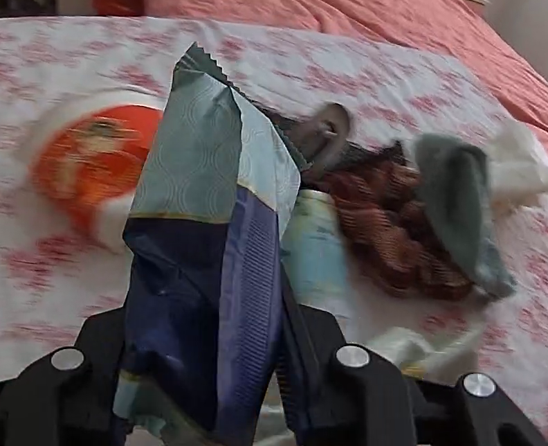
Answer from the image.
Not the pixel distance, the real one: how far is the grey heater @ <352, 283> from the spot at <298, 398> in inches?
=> The camera can't see the grey heater from here.
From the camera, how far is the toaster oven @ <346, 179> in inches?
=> This image doesn't seem to have a toaster oven in it.
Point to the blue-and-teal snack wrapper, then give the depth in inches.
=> <207, 247>, 3.3 in
